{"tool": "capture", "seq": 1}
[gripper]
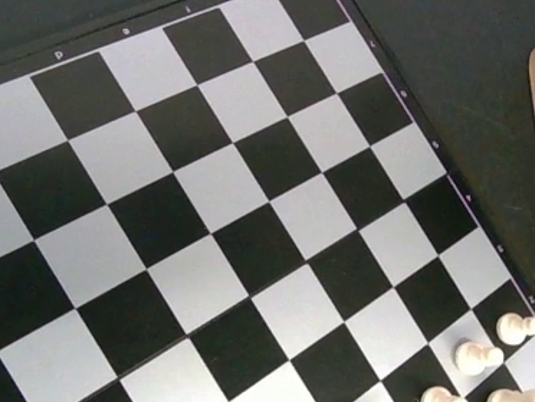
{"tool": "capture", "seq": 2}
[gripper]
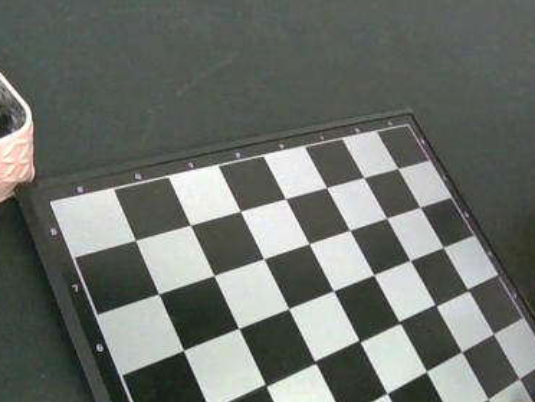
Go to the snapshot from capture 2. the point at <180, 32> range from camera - 40.6 centimeters
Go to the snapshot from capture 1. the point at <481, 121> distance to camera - 33.1 centimeters
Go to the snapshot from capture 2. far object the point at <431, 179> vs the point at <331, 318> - The point at <431, 179>
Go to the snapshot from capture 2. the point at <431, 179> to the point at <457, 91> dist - 12.8 centimeters
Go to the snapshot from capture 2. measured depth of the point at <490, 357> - 33.6 centimeters
